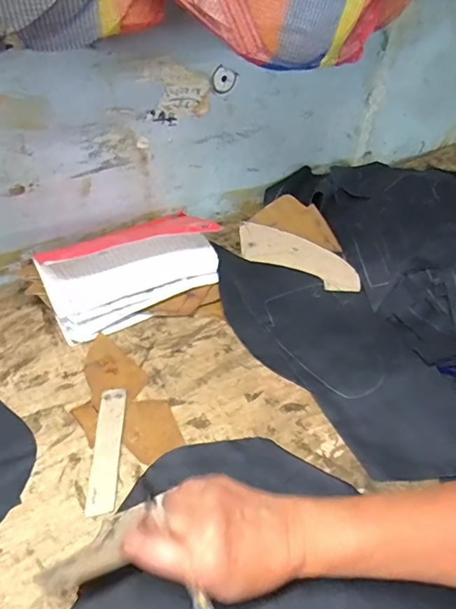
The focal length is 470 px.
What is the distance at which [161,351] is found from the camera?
0.51 m

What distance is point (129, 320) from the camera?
0.52m

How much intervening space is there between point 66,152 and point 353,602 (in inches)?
19.84

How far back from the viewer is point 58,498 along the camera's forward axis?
39.4cm

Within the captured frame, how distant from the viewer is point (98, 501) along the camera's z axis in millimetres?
390

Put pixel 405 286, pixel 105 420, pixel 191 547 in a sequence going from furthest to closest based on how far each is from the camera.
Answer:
pixel 405 286, pixel 105 420, pixel 191 547

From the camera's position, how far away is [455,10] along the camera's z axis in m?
0.68

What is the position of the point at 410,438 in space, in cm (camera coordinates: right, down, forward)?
(17.3, 12.7, 44.4)

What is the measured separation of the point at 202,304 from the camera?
0.55 m

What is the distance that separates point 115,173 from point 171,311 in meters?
0.18

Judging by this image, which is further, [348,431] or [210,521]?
[348,431]

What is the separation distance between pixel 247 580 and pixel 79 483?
17.5cm

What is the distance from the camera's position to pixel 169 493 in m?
0.35

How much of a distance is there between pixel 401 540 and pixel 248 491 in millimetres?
107

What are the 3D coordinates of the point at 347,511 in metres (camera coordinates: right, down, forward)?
(0.084, 0.145, 0.329)

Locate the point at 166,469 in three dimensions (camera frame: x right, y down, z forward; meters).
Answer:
(-0.054, 0.144, 0.410)

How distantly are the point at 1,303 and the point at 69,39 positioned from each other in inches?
12.14

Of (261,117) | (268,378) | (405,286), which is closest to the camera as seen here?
(268,378)

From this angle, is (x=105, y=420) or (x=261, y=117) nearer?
(x=105, y=420)

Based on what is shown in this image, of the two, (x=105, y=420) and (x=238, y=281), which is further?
(x=238, y=281)

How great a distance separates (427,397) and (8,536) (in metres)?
0.40

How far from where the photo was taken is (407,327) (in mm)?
526

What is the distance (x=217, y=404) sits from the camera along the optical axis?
1.530ft
